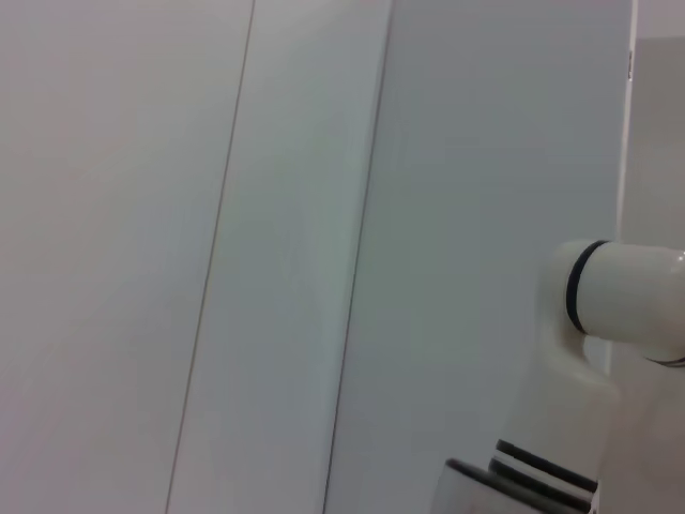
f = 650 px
> Which is farther away in this picture, point column 639, row 199 or point column 44, row 393?
point column 639, row 199
> Which is farther away in this picture, point column 273, row 268 or point column 542, row 223?
point column 542, row 223
> Which is farther away in this picture, point column 436, row 67 or point column 123, row 371?
point column 436, row 67
> How far does the camera sit from point column 427, row 486? Give it in meters. Just the number.
0.941
